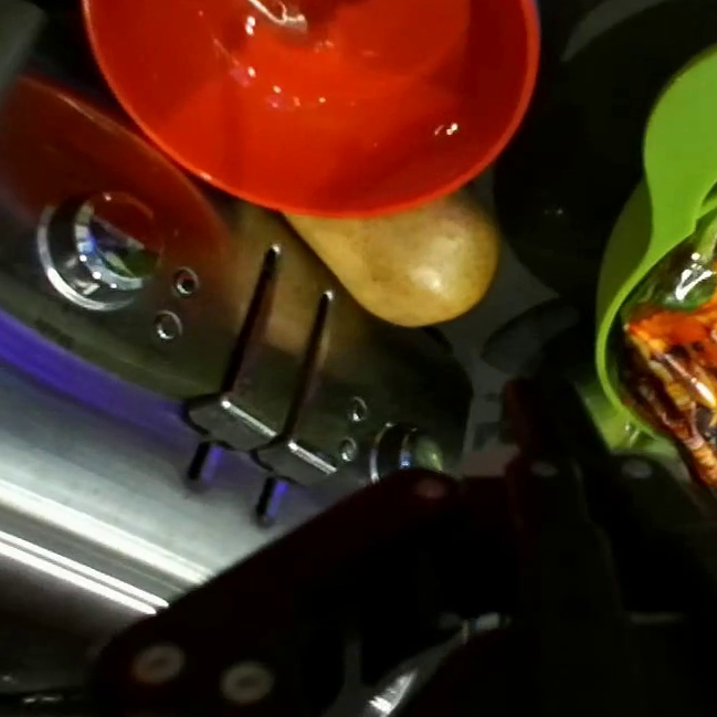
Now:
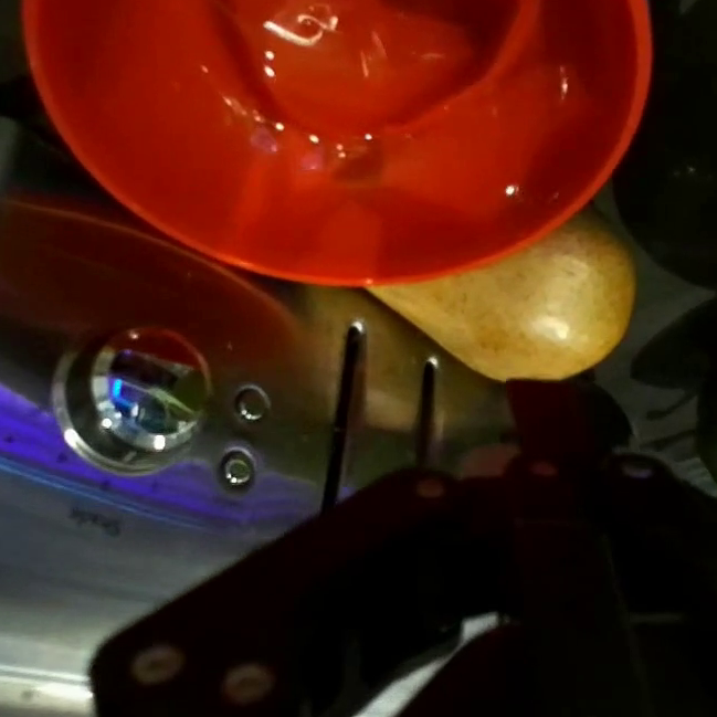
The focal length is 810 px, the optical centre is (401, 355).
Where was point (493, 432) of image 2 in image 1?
[367, 362]
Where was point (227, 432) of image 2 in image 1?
[164, 298]
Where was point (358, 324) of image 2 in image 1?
[276, 247]
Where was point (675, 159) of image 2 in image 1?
[545, 174]
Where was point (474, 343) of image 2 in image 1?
[366, 277]
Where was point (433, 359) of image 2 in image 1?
[330, 292]
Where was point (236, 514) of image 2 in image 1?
[162, 359]
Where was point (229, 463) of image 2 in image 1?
[161, 321]
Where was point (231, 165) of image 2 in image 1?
[206, 92]
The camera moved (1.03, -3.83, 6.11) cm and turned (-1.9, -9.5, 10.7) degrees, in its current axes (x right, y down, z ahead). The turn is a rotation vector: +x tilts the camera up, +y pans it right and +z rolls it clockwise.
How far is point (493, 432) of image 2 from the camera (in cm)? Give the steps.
Match in image 1: (367, 362)
Lens distortion: small
With the camera's turn undone = (367, 362) rotated by (1.9, 9.5, -10.7) degrees = (500, 329)
Shift in y = 329 - 432 = -103 px
Pixels from centre = 329 - 355 = -26 px
Depth = (focal length * move down - pixels from centre * move ahead) / shift = (810 * (-3.83) - (-26) * 6.11) / (-103) = (-3102.3 - (-158.86)) / (-103) = -2943.44 / (-103) = 28.6 cm
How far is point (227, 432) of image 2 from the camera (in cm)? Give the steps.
Match in image 1: (164, 298)
Lens distortion: small
With the camera's turn undone = (164, 298) rotated by (1.9, 9.5, -10.7) degrees = (295, 305)
Shift in y = 305 - 432 = -127 px
Pixels from centre = 305 - 355 = -50 px
Depth = (focal length * move down - pixels from centre * move ahead) / shift = (810 * (-3.83) - (-50) * 6.11) / (-127) = (-3102.3 - (-305.5)) / (-127) = -2796.8 / (-127) = 22.0 cm
